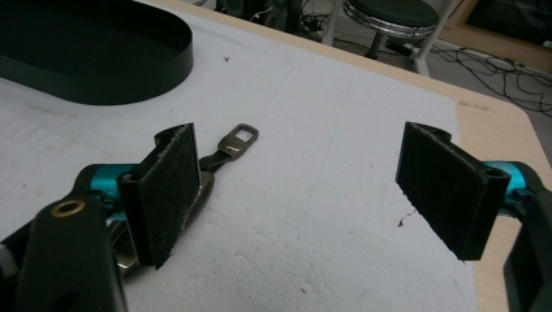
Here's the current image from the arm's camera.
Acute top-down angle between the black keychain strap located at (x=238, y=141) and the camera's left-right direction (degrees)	63
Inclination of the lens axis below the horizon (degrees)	47
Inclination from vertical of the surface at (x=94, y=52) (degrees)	90
